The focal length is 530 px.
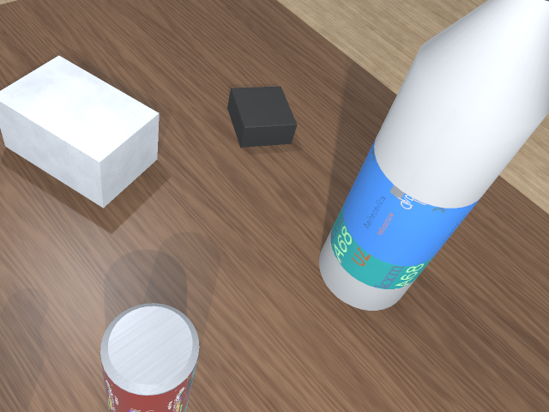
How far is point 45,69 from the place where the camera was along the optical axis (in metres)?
0.502

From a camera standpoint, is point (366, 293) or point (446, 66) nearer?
point (446, 66)

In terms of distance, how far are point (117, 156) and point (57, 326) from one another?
0.150m

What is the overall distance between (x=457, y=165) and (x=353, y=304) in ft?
0.630

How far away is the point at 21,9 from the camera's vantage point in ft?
2.137

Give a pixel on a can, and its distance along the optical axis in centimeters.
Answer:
(149, 360), 28.5 centimeters

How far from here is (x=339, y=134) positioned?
62.7 cm

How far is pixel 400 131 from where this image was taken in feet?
1.155

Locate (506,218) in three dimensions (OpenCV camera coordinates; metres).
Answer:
(0.259, 0.014, 0.597)

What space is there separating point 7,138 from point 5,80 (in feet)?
0.343

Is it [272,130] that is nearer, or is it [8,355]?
[8,355]

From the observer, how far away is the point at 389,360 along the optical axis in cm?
46.2

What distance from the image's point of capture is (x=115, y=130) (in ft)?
1.551

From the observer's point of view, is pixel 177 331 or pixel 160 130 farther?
pixel 160 130

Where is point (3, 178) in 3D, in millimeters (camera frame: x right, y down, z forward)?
(-252, -26, 497)

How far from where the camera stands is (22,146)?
501 millimetres

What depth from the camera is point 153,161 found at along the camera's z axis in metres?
0.541

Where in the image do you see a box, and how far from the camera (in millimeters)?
(79,129), 466 millimeters

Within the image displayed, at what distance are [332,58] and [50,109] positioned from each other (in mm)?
385
